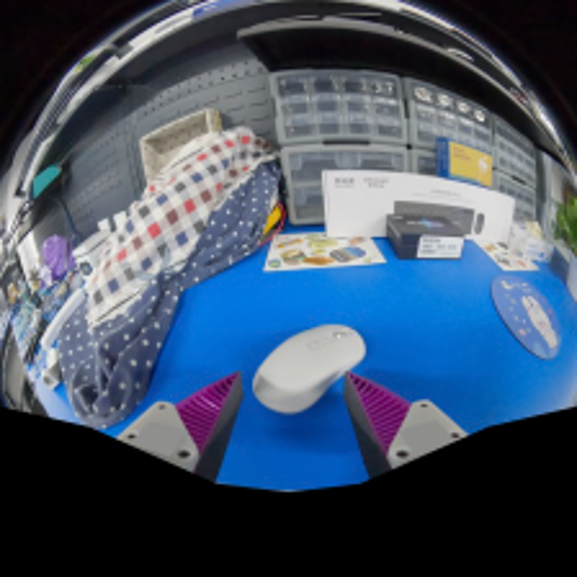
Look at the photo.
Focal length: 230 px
Input: whats closer to the camera the point at column 266, row 112 or the point at column 243, row 439
Output: The point at column 243, row 439 is closer.
Input: whats closer to the camera the point at column 292, row 441 or the point at column 160, row 209
Output: The point at column 292, row 441 is closer.
Input: whats closer to the camera the point at column 227, row 176 or the point at column 256, row 436
Output: The point at column 256, row 436 is closer.
Input: what is distance of the point at column 454, row 359 to the camera
(Unit: centimetres)
Output: Estimated at 18.9 cm.
Input: For the log: distance between the point at column 292, row 441 and the point at column 454, row 359? (Unit: centimetres)
Output: Best guess: 19.1 cm.
Input: need distance the point at column 266, row 112 to the point at column 256, row 436
(Unit: centimetres)
Output: That's roughly 68.7 cm.
